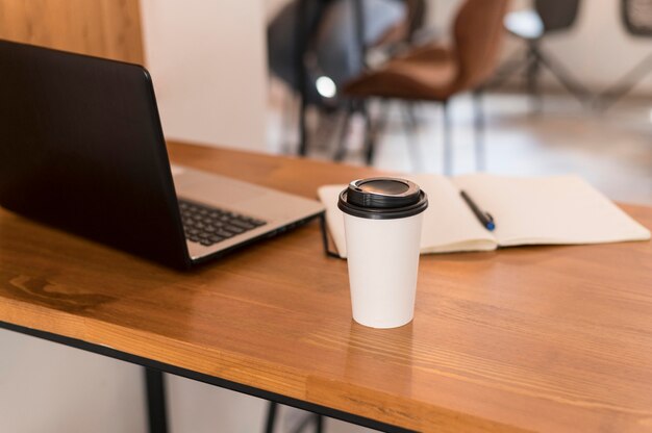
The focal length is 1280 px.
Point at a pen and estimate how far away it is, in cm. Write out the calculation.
Position in the image: (479, 212)
Edges: (460, 190), (494, 228)
Span in pixels = √((494 − 460)² + (228 − 190)²) = 51 px
True span ≈ 6.0 cm
Distance = focal length × true span ÷ span in pixels = 1280 × 6.0 ÷ 51 = 150.6 cm
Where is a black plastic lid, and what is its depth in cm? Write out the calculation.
Position in the image: (382, 198)
Edges: (340, 198), (427, 199)
Span in pixels = √((427 − 340)² + (199 − 198)²) = 87 px
True span ≈ 8.6 cm
Distance = focal length × true span ÷ span in pixels = 1280 × 8.6 ÷ 87 = 126.5 cm
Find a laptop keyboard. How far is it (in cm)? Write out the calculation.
Position in the image: (214, 223)
Edges: (181, 220), (265, 224)
Span in pixels = √((265 − 181)² + (224 − 220)²) = 84 px
True span ≈ 9.9 cm
Distance = focal length × true span ÷ span in pixels = 1280 × 9.9 ÷ 84 = 150.9 cm
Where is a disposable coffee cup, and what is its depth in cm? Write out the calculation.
Position in the image: (382, 248)
Edges: (382, 177), (383, 327)
Span in pixels = √((383 − 382)² + (327 − 177)²) = 150 px
True span ≈ 14.9 cm
Distance = focal length × true span ÷ span in pixels = 1280 × 14.9 ÷ 150 = 127.1 cm
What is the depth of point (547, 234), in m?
1.506
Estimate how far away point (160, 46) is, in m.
2.225
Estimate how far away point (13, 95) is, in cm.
144.5
